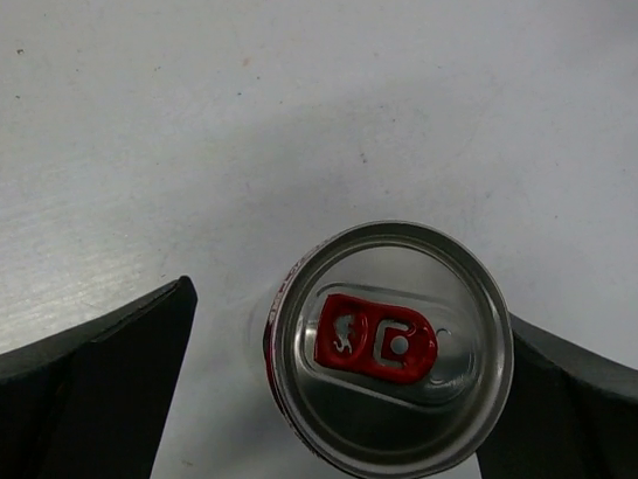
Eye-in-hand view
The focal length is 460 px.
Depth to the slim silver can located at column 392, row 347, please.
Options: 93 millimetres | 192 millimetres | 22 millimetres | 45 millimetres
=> 93 millimetres
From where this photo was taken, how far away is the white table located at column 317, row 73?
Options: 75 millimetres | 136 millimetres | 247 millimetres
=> 247 millimetres
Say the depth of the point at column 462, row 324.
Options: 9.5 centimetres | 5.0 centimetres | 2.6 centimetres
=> 9.5 centimetres
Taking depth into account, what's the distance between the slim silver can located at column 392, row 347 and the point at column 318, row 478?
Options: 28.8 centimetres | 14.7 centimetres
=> 14.7 centimetres
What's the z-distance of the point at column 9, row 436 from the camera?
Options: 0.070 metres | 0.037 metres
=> 0.070 metres
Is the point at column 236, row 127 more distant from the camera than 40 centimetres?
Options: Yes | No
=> No
